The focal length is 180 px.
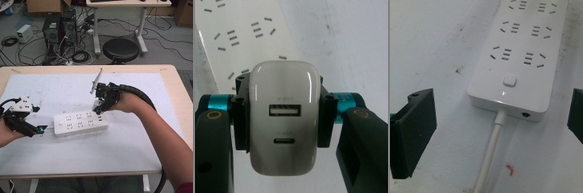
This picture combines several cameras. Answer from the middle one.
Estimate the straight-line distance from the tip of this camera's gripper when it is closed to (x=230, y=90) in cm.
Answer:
7.1

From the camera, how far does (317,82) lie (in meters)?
0.092

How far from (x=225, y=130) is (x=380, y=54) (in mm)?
219

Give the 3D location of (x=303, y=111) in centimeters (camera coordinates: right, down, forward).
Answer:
(0.6, 0.8, 9.2)

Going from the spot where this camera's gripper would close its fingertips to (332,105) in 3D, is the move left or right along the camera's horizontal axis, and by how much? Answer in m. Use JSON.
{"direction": "right", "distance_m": 0.030}

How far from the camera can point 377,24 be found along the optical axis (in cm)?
23.0

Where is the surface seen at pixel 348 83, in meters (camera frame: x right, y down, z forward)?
(0.065, -0.015, 0.217)

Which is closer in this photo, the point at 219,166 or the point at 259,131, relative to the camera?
the point at 219,166

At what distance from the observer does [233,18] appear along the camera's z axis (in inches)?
6.59

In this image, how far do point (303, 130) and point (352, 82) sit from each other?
145 millimetres

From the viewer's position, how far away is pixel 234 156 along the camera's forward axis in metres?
0.185

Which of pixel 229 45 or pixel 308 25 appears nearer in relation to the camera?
pixel 229 45

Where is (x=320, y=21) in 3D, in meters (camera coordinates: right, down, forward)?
(0.033, -0.089, 0.217)

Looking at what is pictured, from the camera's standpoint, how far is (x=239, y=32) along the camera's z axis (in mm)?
168

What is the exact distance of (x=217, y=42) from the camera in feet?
0.535

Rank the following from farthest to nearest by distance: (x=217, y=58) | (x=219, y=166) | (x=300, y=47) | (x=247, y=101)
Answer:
(x=300, y=47) → (x=217, y=58) → (x=247, y=101) → (x=219, y=166)

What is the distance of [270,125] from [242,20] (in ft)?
0.414

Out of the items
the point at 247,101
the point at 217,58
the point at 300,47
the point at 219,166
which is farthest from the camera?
the point at 300,47

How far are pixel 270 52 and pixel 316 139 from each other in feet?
0.349

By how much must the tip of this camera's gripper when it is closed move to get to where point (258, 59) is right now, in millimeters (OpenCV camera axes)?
(-23, -43, 57)

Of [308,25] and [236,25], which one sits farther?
[308,25]

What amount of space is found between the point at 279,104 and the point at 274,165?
34 millimetres

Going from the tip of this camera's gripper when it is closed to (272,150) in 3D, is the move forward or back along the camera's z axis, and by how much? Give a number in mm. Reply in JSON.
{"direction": "back", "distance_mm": 20}

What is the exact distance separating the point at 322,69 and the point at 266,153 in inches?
5.64

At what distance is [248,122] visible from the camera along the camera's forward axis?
0.090 m

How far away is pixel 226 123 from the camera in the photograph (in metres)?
0.069

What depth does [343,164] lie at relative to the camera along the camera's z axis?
0.082 metres
